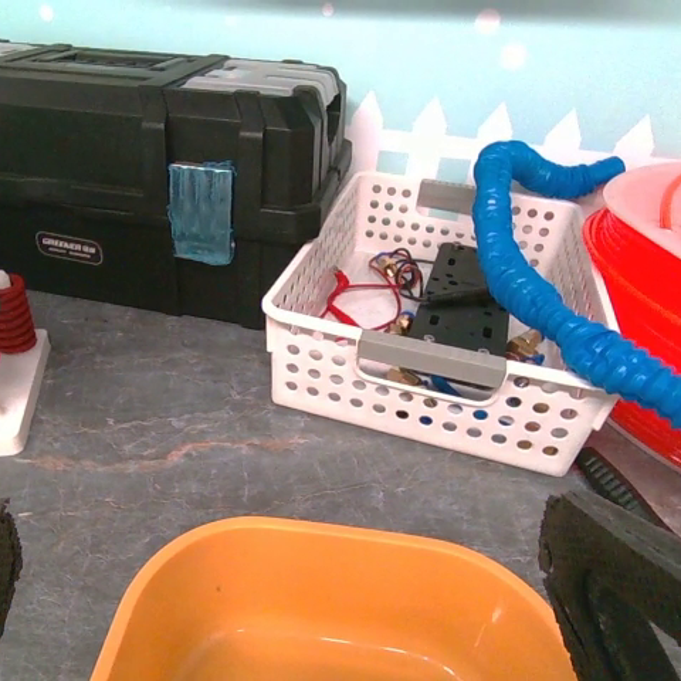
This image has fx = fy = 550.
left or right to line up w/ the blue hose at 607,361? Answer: right
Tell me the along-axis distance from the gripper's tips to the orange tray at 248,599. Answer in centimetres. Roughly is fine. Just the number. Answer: 9
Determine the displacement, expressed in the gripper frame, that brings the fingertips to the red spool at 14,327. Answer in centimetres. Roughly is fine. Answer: 17 left; 9 down; 27 forward
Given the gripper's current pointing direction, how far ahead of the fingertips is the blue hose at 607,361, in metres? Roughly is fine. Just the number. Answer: 0.16
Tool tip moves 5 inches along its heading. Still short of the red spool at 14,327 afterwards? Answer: yes
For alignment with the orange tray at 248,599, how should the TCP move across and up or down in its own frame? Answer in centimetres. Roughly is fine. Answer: 1 left; 14 down
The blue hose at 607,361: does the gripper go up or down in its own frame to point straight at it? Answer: down
